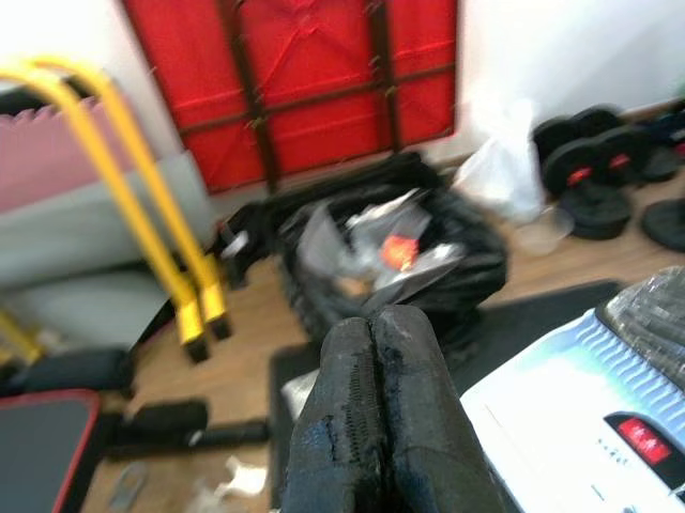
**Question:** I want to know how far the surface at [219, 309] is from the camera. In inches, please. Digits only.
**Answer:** 46.2

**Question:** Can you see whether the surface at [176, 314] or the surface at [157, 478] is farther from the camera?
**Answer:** surface at [176, 314]

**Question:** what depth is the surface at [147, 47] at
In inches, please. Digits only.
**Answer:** 41.9

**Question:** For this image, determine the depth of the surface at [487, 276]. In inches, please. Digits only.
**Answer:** 36.0

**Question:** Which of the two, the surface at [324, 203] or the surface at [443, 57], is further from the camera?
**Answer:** surface at [443, 57]

